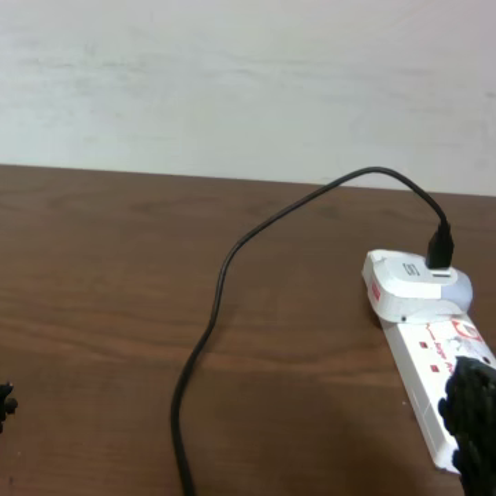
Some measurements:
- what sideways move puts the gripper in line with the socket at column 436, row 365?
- right by 148 mm
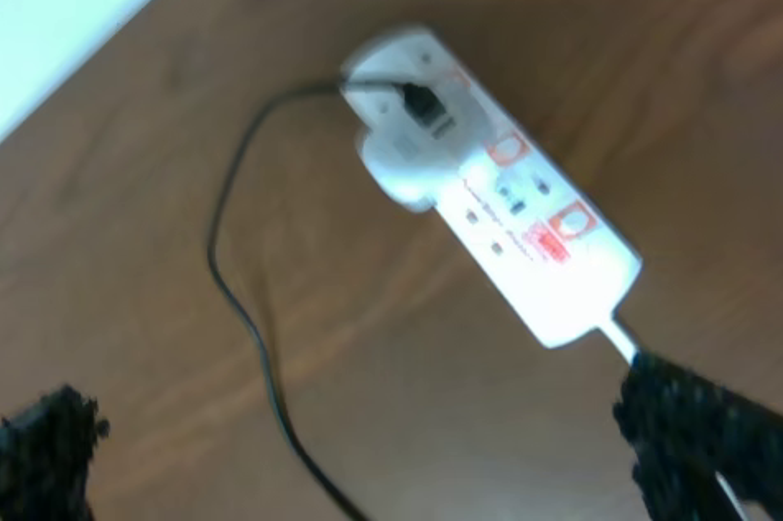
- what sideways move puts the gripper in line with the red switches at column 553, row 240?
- right by 115 mm
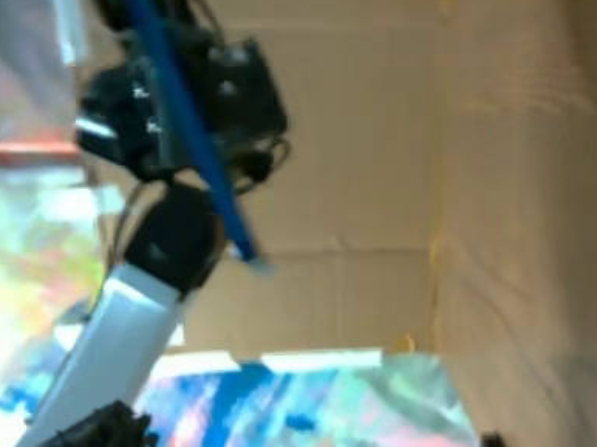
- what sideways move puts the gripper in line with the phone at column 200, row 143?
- left by 92 mm
